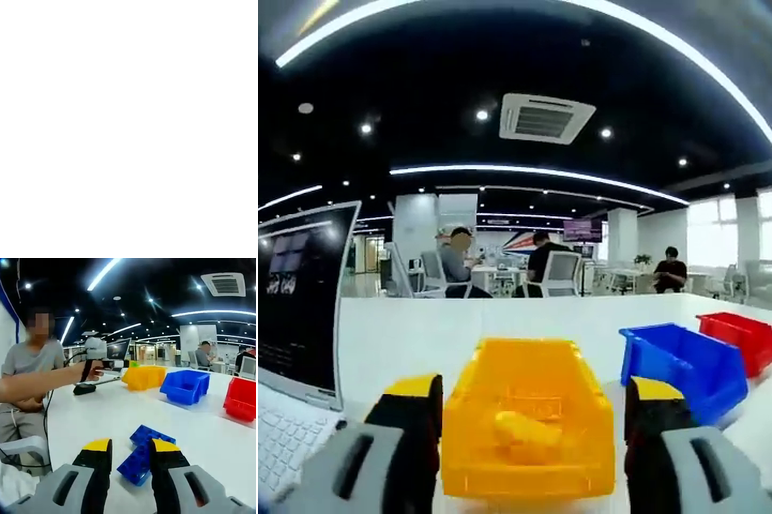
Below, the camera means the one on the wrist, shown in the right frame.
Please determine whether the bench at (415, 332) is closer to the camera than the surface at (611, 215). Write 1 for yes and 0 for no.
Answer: 1
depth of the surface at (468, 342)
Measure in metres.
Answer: Approximately 0.438 m
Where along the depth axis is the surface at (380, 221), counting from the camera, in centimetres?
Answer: Approximately 423.3 cm
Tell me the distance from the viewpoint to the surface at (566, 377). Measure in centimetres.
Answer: Approximately 22.1 cm
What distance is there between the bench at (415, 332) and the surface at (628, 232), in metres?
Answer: Approximately 5.734 m
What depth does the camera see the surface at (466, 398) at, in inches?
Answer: Approximately 5.4 in
